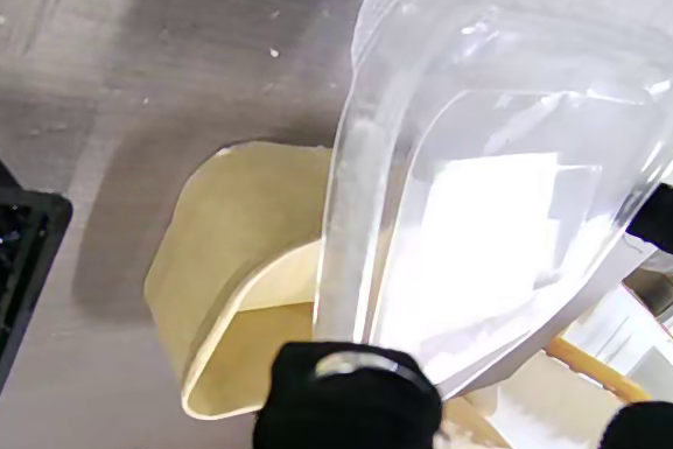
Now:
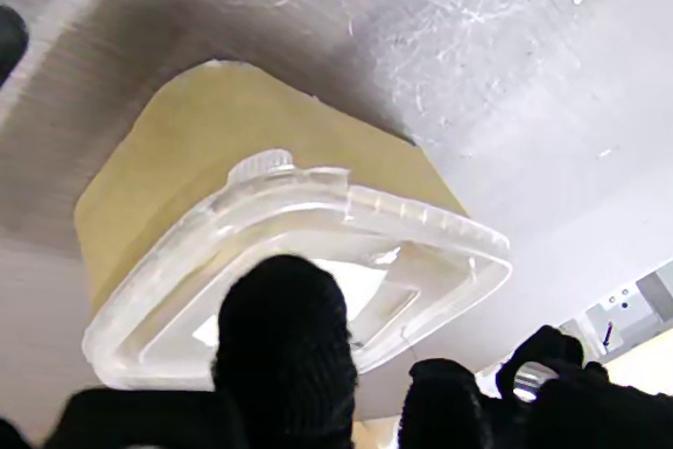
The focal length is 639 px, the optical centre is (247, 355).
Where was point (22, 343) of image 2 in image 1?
[130, 402]
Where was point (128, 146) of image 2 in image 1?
[174, 232]
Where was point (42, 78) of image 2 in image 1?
[97, 205]
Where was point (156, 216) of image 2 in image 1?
[206, 289]
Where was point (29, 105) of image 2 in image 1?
[88, 226]
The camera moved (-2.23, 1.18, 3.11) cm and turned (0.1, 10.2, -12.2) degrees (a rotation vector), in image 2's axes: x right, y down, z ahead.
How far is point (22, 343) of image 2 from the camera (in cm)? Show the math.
In image 1: (130, 402)
Lens distortion: small
Without the rotation = (130, 402) rotated by (-0.1, -10.2, 12.2) degrees = (0, 366)
Disparity in y = 366 - 343 = 23 px
Pixels from centre = 366 - 355 = 11 px
Depth = (focal length * move down - pixels from centre * move ahead) / disparity = (639 * 1.18 - 11 * 3.11) / 23 = (754.02 - 34.21) / 23 = 719.81 / 23 = 31.3 cm
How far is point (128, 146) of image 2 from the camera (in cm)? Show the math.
In image 1: (174, 232)
Lens distortion: small
Without the rotation = (174, 232) rotated by (-0.1, -10.2, 12.2) degrees = (85, 204)
Disparity in y = 204 - 146 = 58 px
Pixels from centre = 204 - 355 = -151 px
Depth = (focal length * move down - pixels from centre * move ahead) / disparity = (639 * 1.18 - (-151) * 3.11) / 58 = (754.02 - (-469.61)) / 58 = 1223.63 / 58 = 21.1 cm
